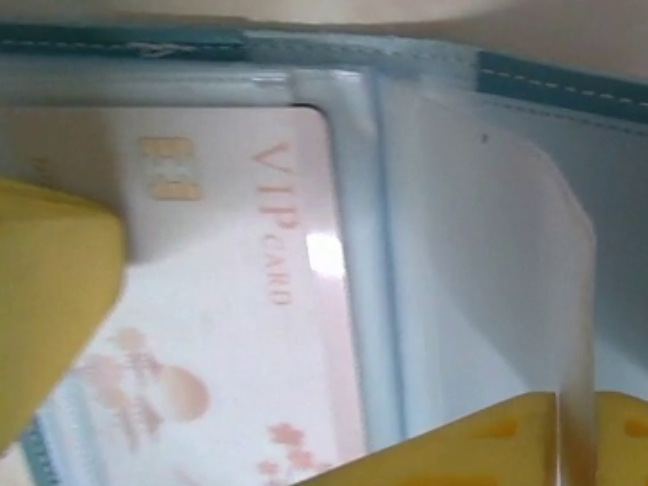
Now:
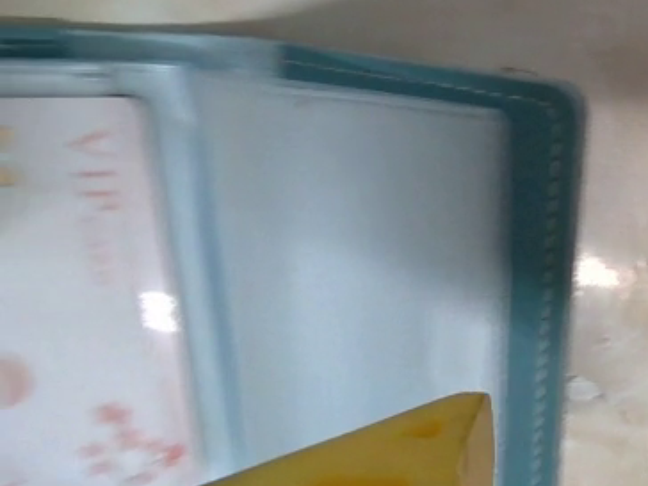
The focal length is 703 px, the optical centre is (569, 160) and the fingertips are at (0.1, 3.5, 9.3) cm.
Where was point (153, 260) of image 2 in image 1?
[332, 282]
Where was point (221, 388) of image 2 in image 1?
[394, 418]
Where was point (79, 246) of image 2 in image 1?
[256, 265]
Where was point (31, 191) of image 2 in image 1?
[208, 206]
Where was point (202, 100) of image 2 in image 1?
[386, 112]
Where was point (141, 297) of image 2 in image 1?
[317, 320]
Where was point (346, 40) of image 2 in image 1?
[545, 43]
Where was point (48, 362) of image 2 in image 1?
[225, 380]
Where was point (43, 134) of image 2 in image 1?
[222, 146]
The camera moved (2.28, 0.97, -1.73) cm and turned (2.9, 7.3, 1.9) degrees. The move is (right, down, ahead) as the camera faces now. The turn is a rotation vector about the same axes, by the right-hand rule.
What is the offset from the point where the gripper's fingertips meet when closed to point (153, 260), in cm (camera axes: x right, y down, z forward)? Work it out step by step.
Same point in image 1: (332, 282)
Lens distortion: small
Without the rotation = (332, 282) rotated by (-2.9, -7.3, -1.9) degrees = (229, 337)
Parallax in y = 337 − 260 = 77 px
Pixels from centre = 337 − 160 = 177 px
Depth = (focal length × move down − pixels from centre × move ahead) ÷ parallax = (703 × 0.97 − 177 × (-1.73)) ÷ 77 = (681.91 − (-306.21)) ÷ 77 = 988.12 ÷ 77 = 12.8 cm
Right of the camera = (x − centre x) × depth ÷ focal length = (153 − 569) × 12.8 ÷ 703 = -7.6 cm
Down from the camera = (y − centre y) × depth ÷ focal length = (260 − 160) × 12.8 ÷ 703 = 1.8 cm
Offset = (right, down, depth) − fingertips = (-7.6, 1.8, 12.8) − (0.1, 3.5, 9.3) = (-7.7, -1.7, 3.5) cm
Between the fingers? no
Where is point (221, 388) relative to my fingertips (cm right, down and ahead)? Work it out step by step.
Same point in image 1: (394, 418)
Lens distortion: small
Without the rotation = (394, 418) rotated by (-2.9, -7.3, -1.9) degrees = (300, 478)
Parallax in y = 478 − 388 = 90 px
Pixels from centre = 478 − 160 = 318 px
Depth = (focal length × move down − pixels from centre × move ahead) ÷ parallax = (703 × 0.97 − 318 × (-1.73)) ÷ 90 = (681.91 − (-550.14)) ÷ 90 = 1232.05 ÷ 90 = 13.7 cm
Right of the camera = (x − centre x) × depth ÷ focal length = (221 − 569) × 13.7 ÷ 703 = -6.8 cm
Down from the camera = (y − centre y) × depth ÷ focal length = (388 − 160) × 13.7 ÷ 703 = 4.4 cm
Offset = (right, down, depth) − fingertips = (-6.8, 4.4, 13.7) − (0.1, 3.5, 9.3) = (-6.9, 0.9, 4.4) cm
Between the fingers? no
